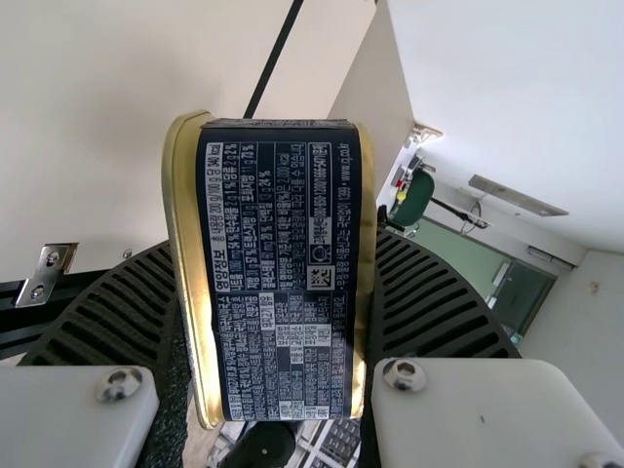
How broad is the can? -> approx. 4.9 cm
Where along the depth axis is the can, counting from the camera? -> approx. 9.4 cm
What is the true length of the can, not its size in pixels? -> approx. 8.4 cm
